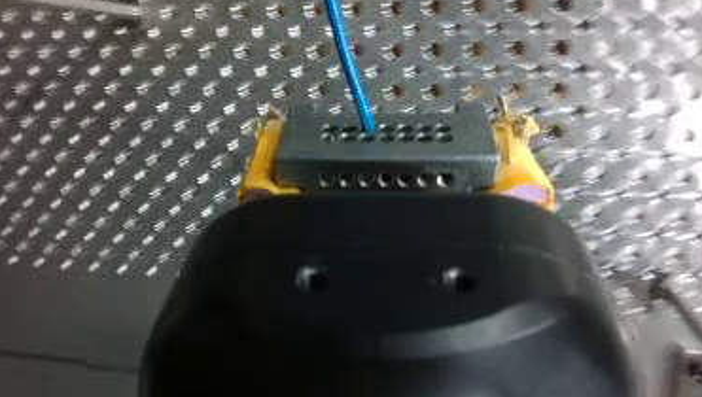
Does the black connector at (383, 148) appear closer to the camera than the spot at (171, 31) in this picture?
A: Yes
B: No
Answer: A
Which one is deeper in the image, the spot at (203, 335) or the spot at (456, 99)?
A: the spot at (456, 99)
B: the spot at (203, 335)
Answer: A
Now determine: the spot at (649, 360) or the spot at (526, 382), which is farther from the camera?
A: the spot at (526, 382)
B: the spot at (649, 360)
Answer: B
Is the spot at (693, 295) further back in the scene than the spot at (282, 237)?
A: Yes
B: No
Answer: A
